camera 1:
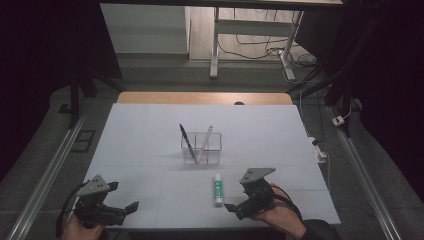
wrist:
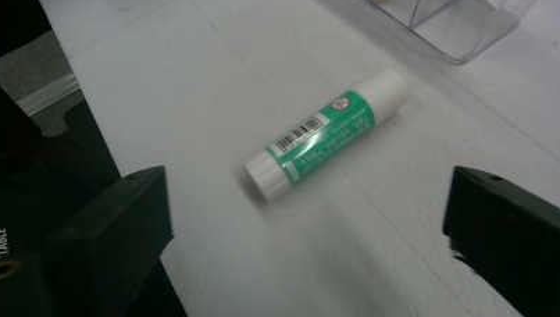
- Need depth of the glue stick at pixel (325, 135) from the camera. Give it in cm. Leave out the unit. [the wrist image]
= 15.4
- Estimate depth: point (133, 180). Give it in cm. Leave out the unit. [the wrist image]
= 8.4
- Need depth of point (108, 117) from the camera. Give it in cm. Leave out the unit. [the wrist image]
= 20.6
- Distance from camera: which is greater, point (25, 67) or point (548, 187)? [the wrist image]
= point (25, 67)
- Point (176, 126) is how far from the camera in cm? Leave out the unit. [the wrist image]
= 19.6
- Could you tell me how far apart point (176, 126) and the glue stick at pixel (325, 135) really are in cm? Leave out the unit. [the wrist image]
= 10.0
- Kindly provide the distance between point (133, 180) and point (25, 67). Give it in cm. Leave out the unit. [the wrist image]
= 112.2
